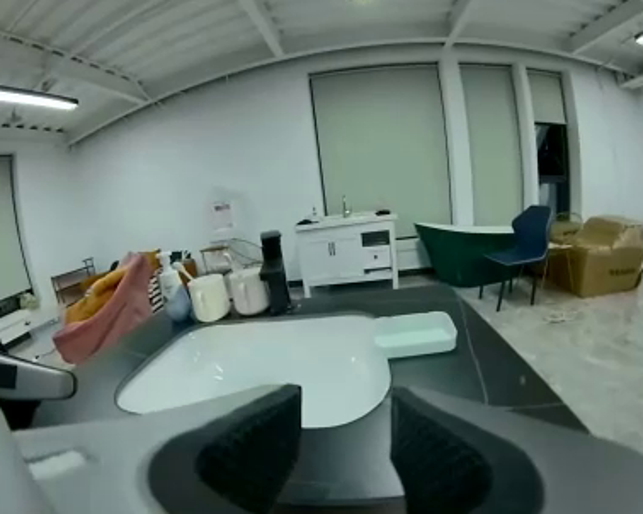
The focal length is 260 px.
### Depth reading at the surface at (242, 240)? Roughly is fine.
about 10 feet

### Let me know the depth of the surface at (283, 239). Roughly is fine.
about 10 feet

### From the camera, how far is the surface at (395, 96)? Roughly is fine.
about 9 feet

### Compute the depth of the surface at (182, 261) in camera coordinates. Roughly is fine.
about 10 feet

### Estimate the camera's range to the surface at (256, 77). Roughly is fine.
about 9 feet

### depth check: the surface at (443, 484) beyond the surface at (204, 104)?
no

